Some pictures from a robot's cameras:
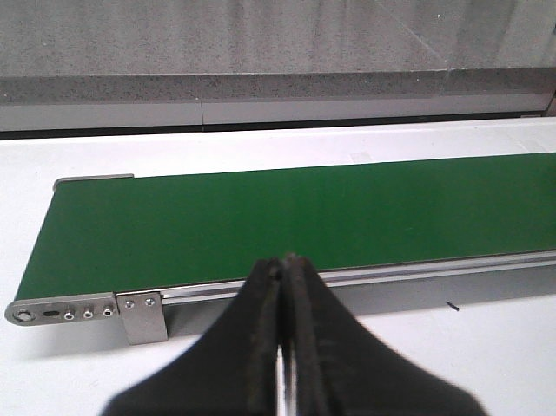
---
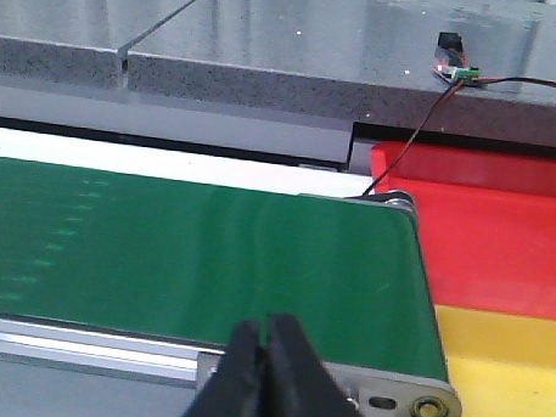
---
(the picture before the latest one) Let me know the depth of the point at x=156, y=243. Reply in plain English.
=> Around 38.3 cm.
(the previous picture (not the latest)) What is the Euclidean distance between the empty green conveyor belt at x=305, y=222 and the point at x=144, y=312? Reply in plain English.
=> Around 16.5 cm, point to point.
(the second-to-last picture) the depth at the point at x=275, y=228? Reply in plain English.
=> 40.5 cm from the camera.
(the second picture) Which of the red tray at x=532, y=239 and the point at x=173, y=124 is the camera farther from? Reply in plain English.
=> The point at x=173, y=124.
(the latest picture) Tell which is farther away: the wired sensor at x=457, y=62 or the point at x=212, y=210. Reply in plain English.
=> The wired sensor at x=457, y=62 is further away.
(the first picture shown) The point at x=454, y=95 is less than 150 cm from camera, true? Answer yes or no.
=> Yes
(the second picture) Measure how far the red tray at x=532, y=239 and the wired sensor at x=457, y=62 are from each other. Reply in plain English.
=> The distance is about 18.1 cm.
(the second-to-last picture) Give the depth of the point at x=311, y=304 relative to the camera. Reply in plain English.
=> Depth: 9.0 cm.
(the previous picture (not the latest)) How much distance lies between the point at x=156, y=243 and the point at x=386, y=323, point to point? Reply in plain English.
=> Close to 23.1 cm.
